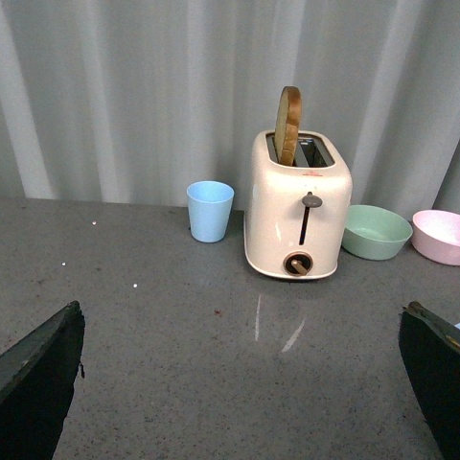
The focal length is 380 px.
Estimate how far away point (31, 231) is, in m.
0.659
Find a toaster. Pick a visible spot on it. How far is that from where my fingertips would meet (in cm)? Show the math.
Where the fingertips would meet: at (239, 316), depth: about 10.2 cm
Toaster: at (298, 201), depth: about 48.3 cm
Forward = object depth - fingertip depth = 48.3 - 10.2 = 38.1 cm
Right of the fingertips: about 10.8 cm
Down from the fingertips: about -6.4 cm
Distance = sqrt(forward^2 + right^2 + down^2) = sqrt(38.1^2 + 10.8^2 + (-6.4)^2) = 40.1 cm
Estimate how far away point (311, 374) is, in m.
0.421
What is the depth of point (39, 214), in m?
0.714
